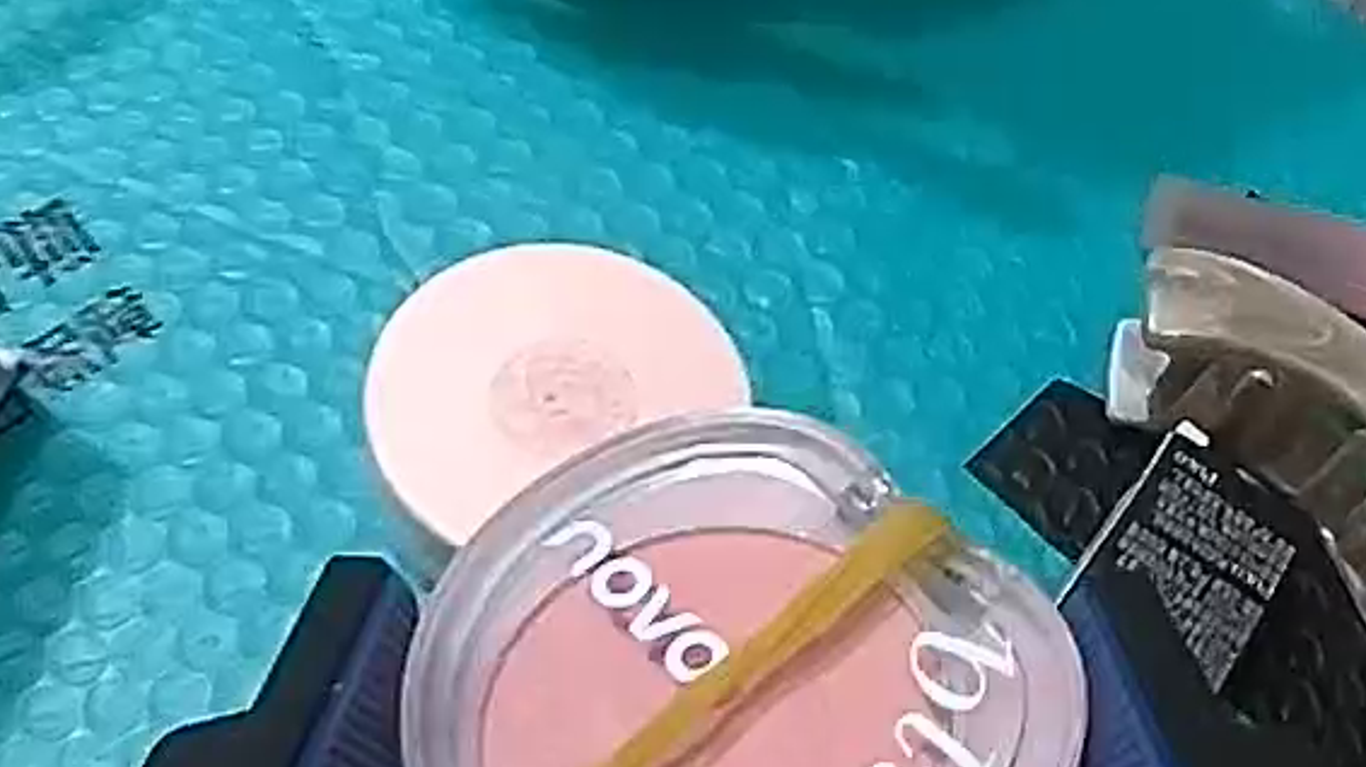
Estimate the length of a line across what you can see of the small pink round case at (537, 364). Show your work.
Physical size ≈ 4.7 cm
Edge pixels: (368, 446), (687, 292)
Size in pixels = √((687 − 368)² + (446 − 292)²) = 354 px
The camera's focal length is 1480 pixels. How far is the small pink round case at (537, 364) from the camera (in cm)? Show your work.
Depth = focal length × physical size ÷ size in pixels = 1480 × 4.7 ÷ 354 = 19.6 cm
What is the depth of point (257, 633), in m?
0.182
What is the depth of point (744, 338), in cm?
22.3
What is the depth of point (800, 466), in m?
0.124
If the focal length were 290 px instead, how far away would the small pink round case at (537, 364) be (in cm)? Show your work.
Depth = focal length × physical size ÷ size in pixels = 290 × 4.7 ÷ 354 = 3.9 cm
